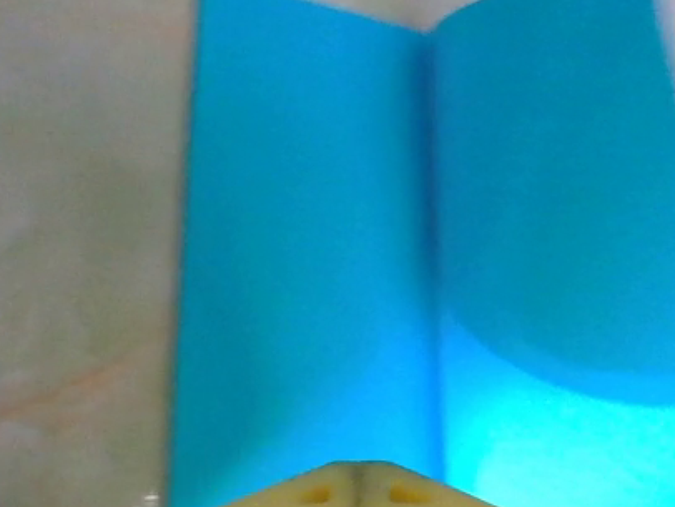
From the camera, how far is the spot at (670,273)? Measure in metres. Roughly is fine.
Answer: I'd estimate 0.09 m.
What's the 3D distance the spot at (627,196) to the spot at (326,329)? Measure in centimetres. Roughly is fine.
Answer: Around 5 cm.
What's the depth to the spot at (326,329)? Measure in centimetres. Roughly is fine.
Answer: Maybe 11 cm.
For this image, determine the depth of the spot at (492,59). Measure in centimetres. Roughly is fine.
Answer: Looks like 9 cm.
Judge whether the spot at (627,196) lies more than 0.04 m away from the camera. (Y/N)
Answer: Y
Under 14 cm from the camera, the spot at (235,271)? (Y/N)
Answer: Y
